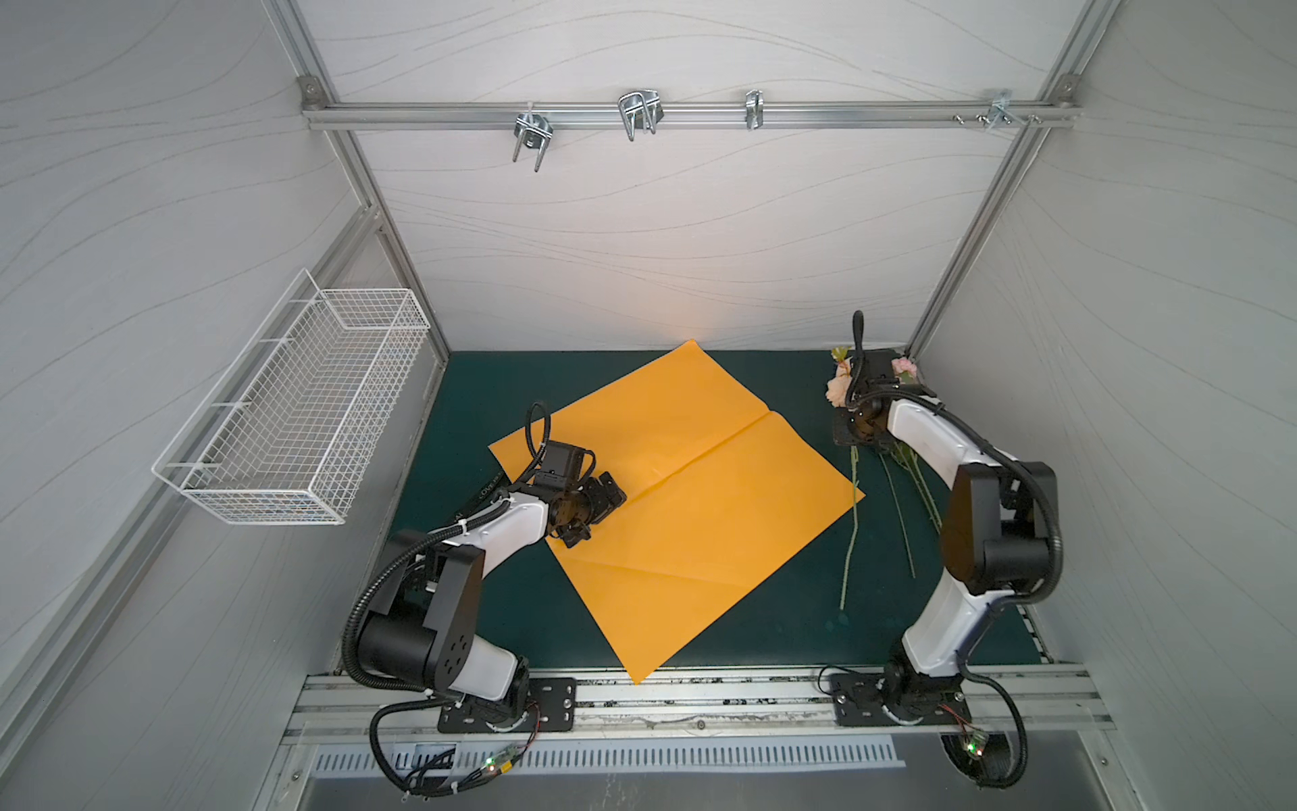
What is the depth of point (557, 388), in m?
1.161
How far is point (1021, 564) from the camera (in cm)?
50.3
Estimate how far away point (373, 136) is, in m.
0.873
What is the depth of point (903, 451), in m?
1.035
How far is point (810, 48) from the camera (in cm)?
76.9
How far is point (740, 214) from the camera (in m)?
0.988
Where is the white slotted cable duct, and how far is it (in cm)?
(583, 755), 71.5 cm
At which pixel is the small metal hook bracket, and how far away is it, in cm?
(754, 116), 79.6 cm
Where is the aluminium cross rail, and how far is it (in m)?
(309, 114), 0.781 m
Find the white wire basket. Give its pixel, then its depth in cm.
(294, 426), 70.0 cm
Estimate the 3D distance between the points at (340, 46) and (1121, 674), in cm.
152.2
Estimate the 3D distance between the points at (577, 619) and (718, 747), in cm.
28.9
